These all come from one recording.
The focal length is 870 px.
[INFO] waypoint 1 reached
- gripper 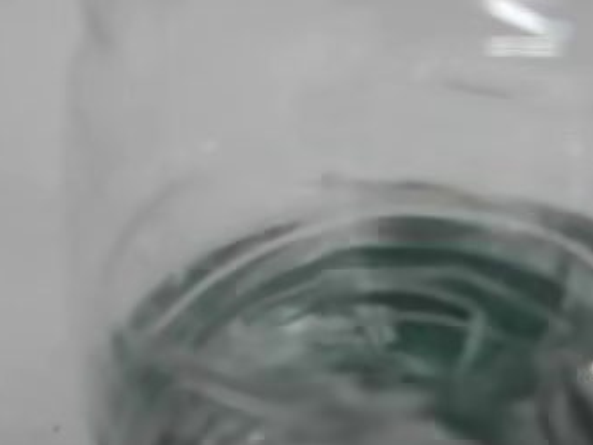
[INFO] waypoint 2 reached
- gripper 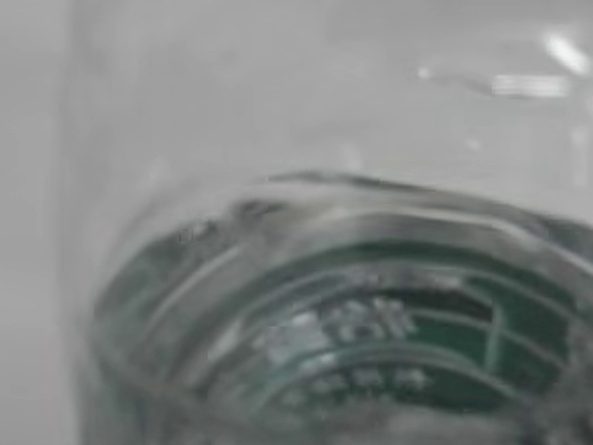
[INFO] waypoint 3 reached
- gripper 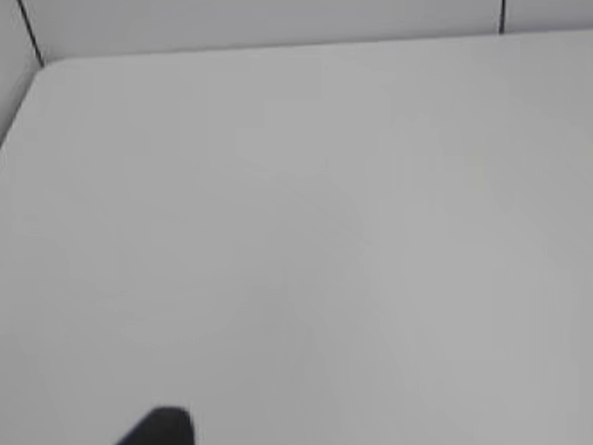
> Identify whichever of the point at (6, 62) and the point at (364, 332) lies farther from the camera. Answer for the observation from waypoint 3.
the point at (6, 62)
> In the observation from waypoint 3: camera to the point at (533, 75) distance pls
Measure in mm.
674 mm
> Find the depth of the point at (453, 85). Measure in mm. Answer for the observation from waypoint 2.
352 mm
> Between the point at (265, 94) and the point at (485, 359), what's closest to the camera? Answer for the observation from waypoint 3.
the point at (485, 359)
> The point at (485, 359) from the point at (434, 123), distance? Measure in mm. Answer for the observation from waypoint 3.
225 mm
